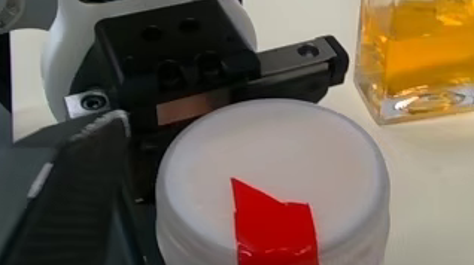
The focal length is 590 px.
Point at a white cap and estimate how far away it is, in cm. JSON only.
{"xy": [300, 152], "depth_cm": 10.4}
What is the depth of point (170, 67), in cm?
14.5
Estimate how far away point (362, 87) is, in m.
0.41
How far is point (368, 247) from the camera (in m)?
0.09
